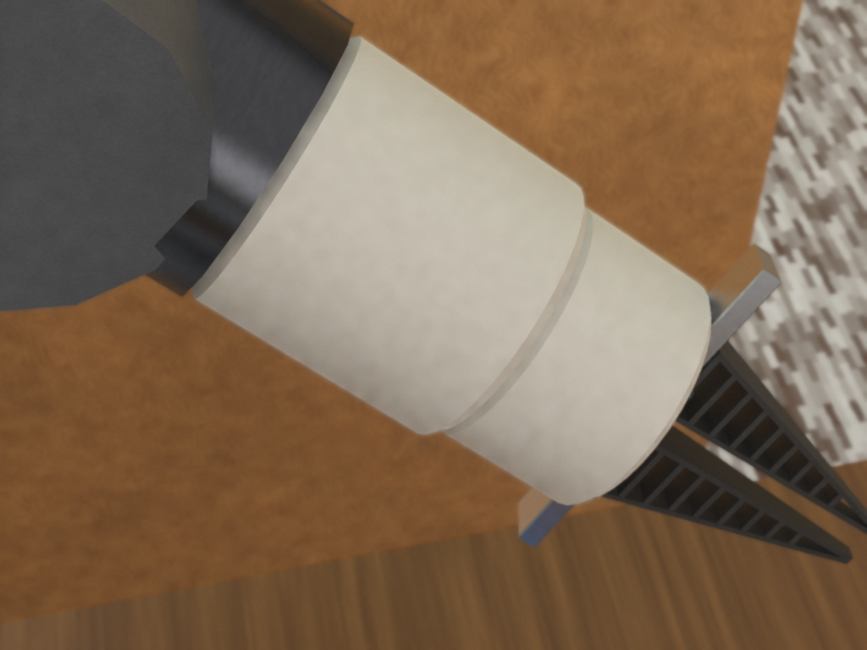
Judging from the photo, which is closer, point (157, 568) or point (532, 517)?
point (532, 517)

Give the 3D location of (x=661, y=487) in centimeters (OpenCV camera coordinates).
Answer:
(5.8, 4.1, 35.7)

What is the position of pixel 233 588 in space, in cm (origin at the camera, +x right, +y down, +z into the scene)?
(-7.0, 9.2, 48.6)

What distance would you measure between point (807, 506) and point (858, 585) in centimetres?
3.4

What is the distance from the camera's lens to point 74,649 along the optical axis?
47.3 centimetres

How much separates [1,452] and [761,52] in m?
0.54

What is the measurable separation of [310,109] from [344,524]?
0.81 metres

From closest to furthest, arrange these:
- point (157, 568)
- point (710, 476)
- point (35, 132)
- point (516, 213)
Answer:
point (35, 132)
point (516, 213)
point (710, 476)
point (157, 568)

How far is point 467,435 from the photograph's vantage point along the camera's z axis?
13.00 inches

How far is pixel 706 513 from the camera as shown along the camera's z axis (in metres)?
0.37

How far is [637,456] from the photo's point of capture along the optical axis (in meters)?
0.32

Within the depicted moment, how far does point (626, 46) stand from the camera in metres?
0.76

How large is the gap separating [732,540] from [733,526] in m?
0.13

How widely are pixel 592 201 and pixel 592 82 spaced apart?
0.10 m

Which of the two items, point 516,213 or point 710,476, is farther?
point 710,476

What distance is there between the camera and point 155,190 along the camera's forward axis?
28.7cm

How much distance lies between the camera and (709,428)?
1.150 ft

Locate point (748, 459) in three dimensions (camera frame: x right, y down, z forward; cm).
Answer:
(8.0, 3.4, 35.3)

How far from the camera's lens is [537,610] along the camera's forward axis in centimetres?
47.7

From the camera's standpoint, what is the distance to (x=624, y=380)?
0.32 metres

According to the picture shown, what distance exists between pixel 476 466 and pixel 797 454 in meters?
0.69

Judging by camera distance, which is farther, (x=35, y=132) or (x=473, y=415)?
(x=473, y=415)

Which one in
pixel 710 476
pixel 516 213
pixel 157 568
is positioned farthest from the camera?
pixel 157 568
